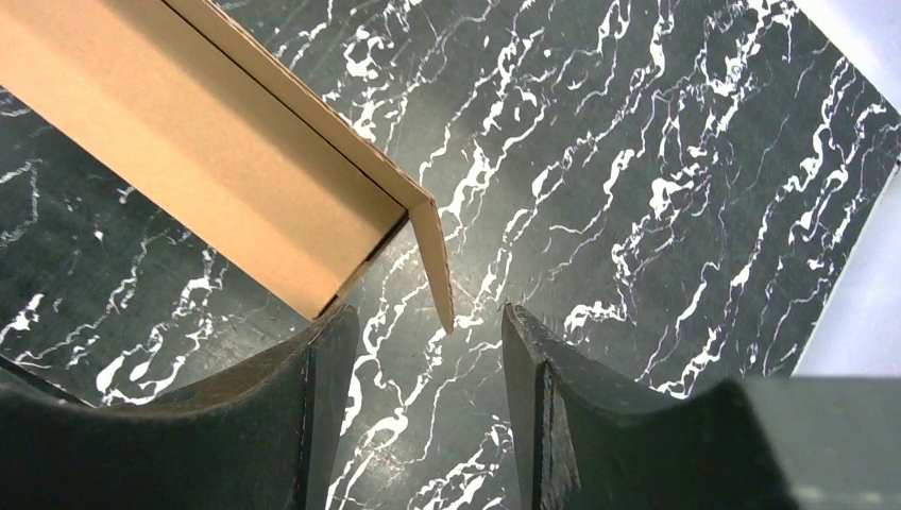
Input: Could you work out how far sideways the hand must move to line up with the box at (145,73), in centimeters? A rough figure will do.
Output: Left: 10 centimeters.
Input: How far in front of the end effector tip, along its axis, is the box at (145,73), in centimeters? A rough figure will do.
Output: 8 centimeters.
